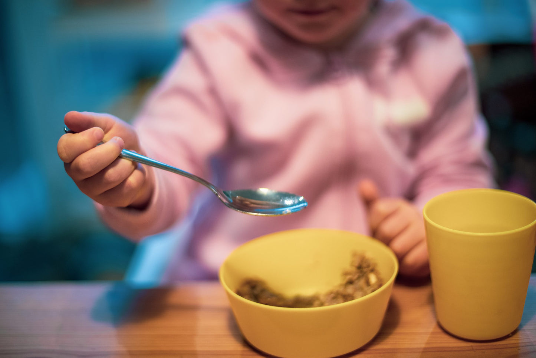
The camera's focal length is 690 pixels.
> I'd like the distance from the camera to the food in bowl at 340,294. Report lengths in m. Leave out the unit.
0.464
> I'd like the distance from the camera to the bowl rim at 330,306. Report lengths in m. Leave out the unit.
0.404
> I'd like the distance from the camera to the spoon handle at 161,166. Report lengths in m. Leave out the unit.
0.440
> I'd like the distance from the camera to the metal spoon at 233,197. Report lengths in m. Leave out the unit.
0.480
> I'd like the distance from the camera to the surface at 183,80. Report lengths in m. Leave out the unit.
0.622
